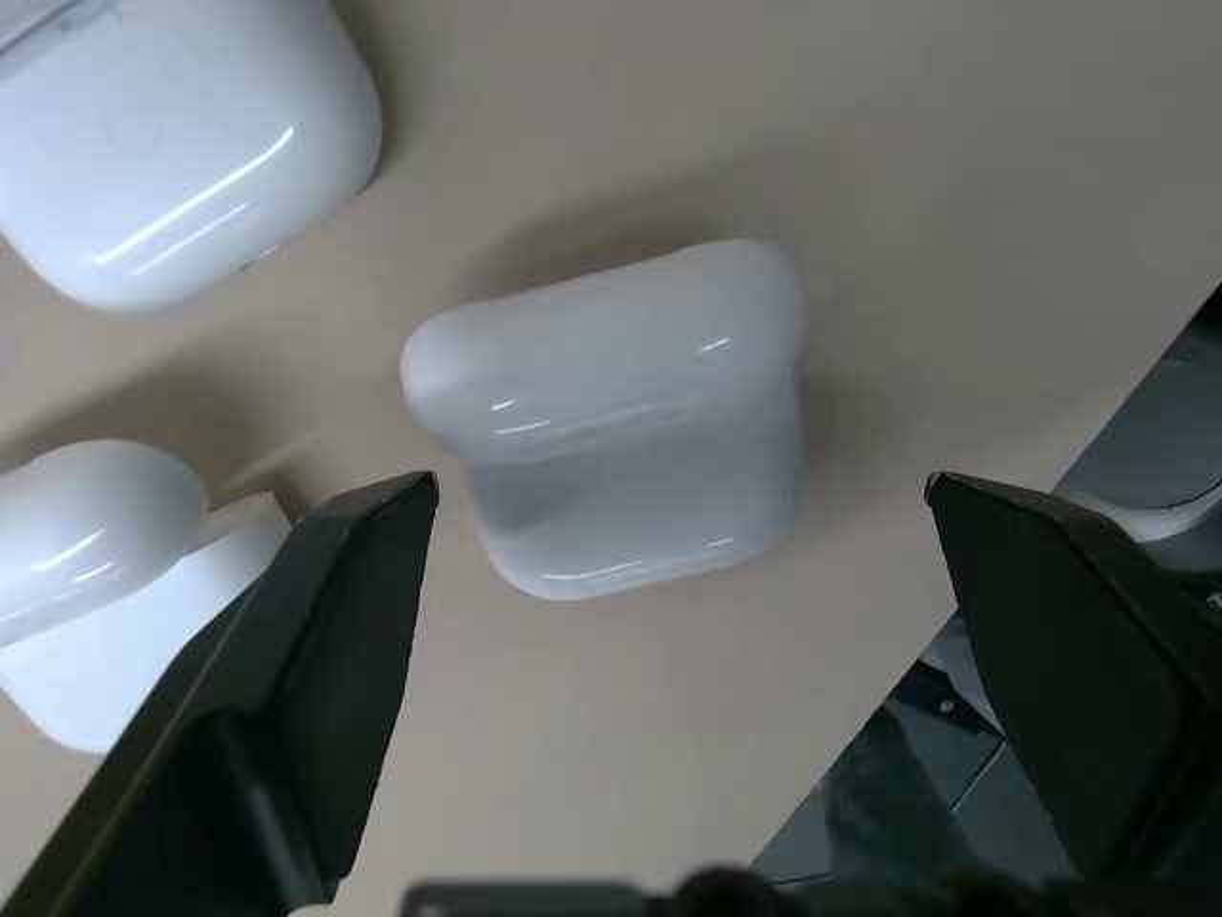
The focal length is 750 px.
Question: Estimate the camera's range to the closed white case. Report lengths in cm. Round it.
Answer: about 10 cm

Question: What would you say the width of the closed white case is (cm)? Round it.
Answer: about 5 cm

